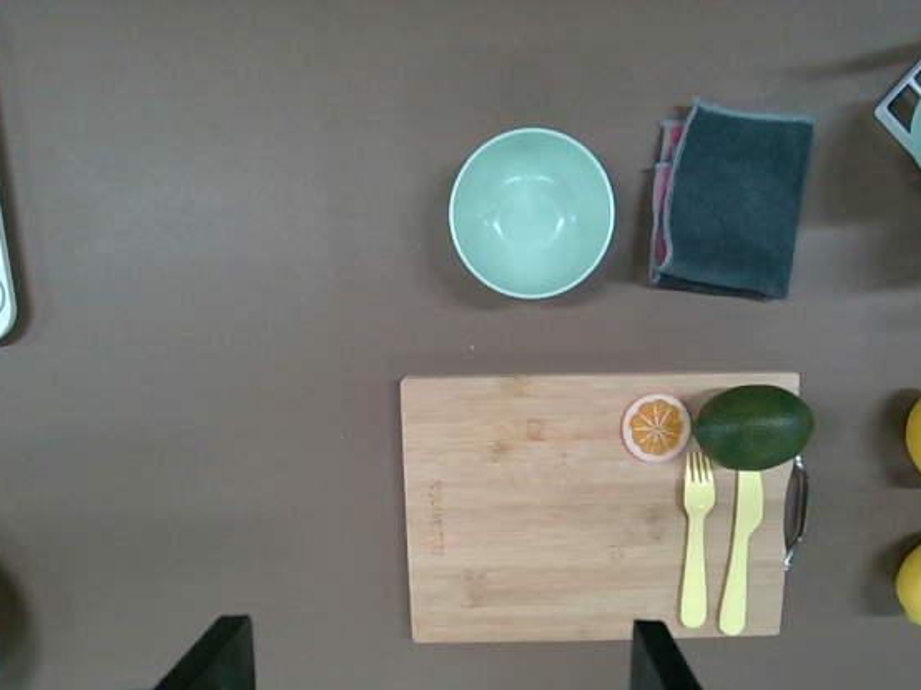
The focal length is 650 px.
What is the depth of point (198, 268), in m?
0.526
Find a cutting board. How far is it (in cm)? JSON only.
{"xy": [521, 517], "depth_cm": 55.1}
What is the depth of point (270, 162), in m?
0.511
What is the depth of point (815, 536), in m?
0.566
